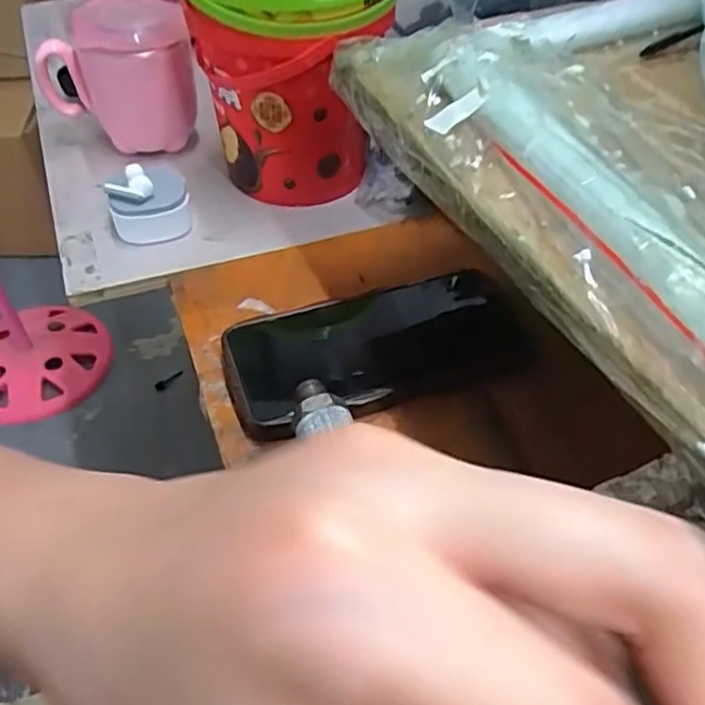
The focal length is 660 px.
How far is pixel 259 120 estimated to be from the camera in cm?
43.7

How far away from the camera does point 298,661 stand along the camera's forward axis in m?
0.08

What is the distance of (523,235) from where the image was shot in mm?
237

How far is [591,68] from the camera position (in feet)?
1.03

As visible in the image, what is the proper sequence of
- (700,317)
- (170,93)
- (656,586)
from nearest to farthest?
(656,586) < (700,317) < (170,93)

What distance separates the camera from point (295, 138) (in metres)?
0.44

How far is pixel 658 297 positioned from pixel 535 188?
0.07 metres

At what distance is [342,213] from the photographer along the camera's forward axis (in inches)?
19.29

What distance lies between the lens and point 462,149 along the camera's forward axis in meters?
0.27

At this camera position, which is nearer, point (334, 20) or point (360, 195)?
point (334, 20)

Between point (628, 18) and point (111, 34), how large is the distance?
327 mm

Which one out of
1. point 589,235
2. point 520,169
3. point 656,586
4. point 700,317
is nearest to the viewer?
point 656,586

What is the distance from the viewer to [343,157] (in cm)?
46.9

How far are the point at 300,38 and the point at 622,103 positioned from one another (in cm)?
18.8

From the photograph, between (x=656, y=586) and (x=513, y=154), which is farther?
(x=513, y=154)

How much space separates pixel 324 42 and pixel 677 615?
37.8 cm

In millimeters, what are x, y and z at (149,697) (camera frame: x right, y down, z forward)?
(-30, 52, 95)

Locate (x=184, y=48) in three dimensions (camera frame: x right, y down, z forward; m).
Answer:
(-0.121, -0.217, 0.486)

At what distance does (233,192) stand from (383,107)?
0.675ft

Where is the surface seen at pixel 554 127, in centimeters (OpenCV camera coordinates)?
(7.6, -8.5, 25.9)

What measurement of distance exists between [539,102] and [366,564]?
0.24 meters

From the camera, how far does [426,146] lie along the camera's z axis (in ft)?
0.93

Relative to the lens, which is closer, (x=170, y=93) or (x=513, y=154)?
(x=513, y=154)
